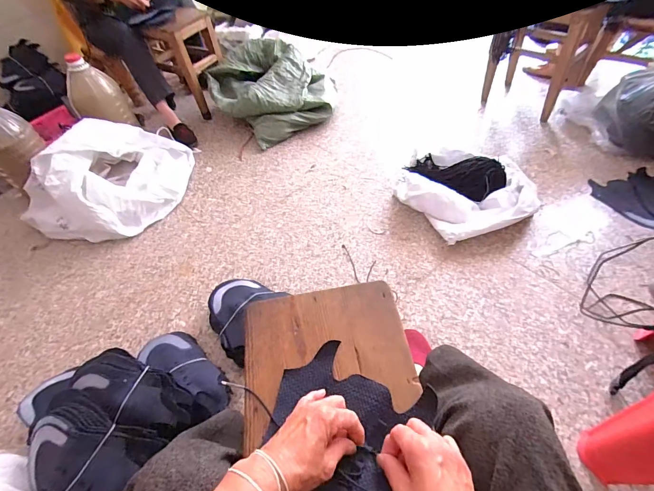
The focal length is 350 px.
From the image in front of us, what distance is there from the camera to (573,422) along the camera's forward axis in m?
0.773

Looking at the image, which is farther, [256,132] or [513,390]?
[256,132]

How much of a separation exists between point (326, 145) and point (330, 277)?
66.4 cm

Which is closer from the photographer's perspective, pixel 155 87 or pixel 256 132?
pixel 256 132

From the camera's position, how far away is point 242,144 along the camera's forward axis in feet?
5.089

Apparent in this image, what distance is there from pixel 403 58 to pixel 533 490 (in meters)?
2.109

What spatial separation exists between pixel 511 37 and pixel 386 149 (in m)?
0.647

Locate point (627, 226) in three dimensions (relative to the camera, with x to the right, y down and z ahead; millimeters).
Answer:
(926, -58, 1084)

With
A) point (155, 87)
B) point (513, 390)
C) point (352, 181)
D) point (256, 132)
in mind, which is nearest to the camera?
point (513, 390)

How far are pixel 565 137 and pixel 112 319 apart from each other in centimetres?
172.2

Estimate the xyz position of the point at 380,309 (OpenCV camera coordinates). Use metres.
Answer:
(0.081, 0.096, 0.530)

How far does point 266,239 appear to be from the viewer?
1.185m

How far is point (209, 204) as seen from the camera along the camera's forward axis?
130.8 cm

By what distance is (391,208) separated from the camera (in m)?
1.233

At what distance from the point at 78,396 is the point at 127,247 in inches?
22.07

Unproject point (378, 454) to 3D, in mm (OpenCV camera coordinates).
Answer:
(58, 237, 400)

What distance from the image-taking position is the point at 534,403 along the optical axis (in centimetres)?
40.1

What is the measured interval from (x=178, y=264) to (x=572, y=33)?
1578mm

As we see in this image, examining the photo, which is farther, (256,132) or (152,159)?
(256,132)

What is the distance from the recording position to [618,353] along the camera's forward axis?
853 mm

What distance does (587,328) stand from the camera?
0.896m

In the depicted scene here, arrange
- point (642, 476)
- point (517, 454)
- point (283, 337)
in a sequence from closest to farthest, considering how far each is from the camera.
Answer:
1. point (517, 454)
2. point (283, 337)
3. point (642, 476)

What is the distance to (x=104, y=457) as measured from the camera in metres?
0.685
